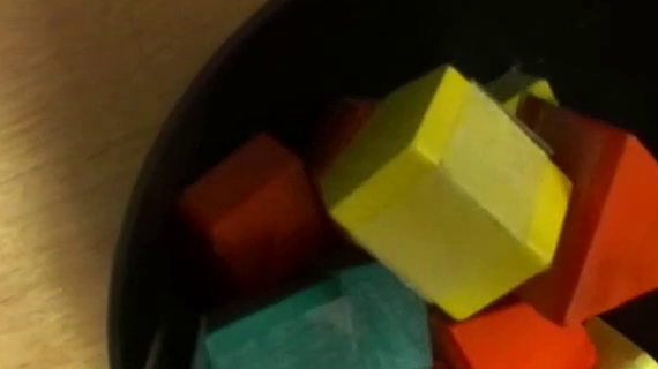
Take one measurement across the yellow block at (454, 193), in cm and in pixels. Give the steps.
Physical size ≈ 4.0 cm
Edge pixels: (390, 269), (517, 121)
Size in the image = √((517 - 390)² + (269 - 121)²) = 195 px
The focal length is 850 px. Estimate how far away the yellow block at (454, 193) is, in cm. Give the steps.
Depth = focal length · physical size / size in the image = 850 · 4.0 / 195 = 17.4 cm
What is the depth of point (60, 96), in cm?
22.0
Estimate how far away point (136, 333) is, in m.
0.184
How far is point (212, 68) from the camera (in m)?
0.157
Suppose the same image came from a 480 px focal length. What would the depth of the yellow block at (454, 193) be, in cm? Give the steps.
Depth = focal length · physical size / size in the image = 480 · 4.0 / 195 = 9.8 cm
